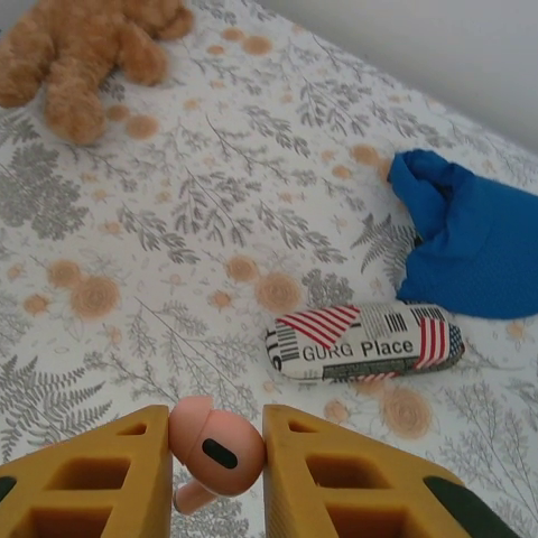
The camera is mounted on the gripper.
Any idea how wide the striped packet is, in centimetres? Reply in plain English. -> A gripper closing on the striped packet needs an opening of about 6.4 cm.
How long is the striped packet please, in centimetres? Reply in plain English. -> The longest side of the striped packet is approximately 16.0 cm.
Length of the straight line joining the blue cloth @ x=494, y=257 and the striped packet @ x=377, y=341, in centimetres? Reply in plain English. -> Measured point to point, the blue cloth @ x=494, y=257 and the striped packet @ x=377, y=341 are 13.8 cm apart.
Compute the depth of the striped packet in camera coordinates. Report lengths in centimetres. Reply in plain English. -> The depth at the striped packet is 35.5 cm.
